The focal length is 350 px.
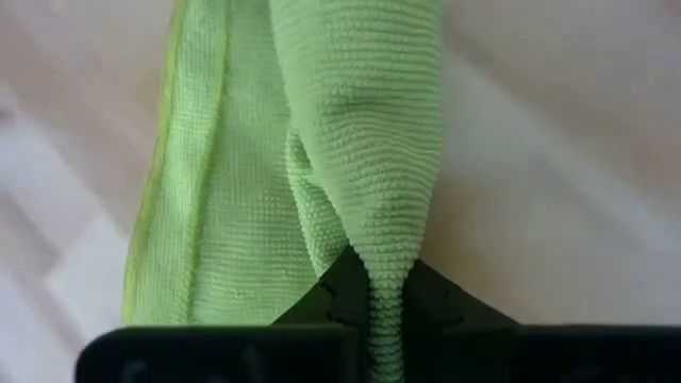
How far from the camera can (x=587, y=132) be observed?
0.103 meters

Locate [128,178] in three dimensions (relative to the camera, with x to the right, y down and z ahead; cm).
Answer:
(-8.8, -0.7, 14.0)

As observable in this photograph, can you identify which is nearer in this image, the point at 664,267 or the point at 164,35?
the point at 664,267

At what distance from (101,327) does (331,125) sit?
12.7 centimetres

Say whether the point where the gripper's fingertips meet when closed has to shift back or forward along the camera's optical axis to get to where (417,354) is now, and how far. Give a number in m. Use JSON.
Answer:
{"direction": "back", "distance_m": 0.044}

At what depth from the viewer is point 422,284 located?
7.4 cm

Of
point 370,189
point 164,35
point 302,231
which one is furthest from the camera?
point 164,35

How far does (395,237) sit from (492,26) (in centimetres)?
7.8

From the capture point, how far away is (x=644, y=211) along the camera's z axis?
98 millimetres

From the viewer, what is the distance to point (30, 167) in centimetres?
15.3

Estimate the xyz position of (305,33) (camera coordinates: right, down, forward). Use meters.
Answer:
(-0.011, -0.046, 0.098)

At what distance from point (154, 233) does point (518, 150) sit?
5.21 inches

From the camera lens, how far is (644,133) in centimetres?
9.9

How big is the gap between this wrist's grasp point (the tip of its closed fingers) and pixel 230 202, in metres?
0.056

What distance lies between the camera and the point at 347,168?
9.5 centimetres

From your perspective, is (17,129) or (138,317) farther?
(17,129)

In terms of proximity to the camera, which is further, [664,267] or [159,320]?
[159,320]

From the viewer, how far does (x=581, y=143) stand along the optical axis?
0.103m

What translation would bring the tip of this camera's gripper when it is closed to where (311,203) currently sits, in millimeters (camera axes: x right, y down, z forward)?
(-21, -16, 3)

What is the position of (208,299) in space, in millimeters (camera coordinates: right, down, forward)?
(-49, 38, 125)

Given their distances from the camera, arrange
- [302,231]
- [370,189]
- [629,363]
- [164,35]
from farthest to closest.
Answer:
1. [164,35]
2. [302,231]
3. [370,189]
4. [629,363]

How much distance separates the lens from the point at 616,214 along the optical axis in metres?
0.100

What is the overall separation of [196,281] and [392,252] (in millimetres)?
79

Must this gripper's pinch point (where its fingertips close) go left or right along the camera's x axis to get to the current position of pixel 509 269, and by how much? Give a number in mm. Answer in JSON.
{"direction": "right", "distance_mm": 41}

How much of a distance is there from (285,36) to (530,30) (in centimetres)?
7.7

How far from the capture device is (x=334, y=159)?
9.7 cm
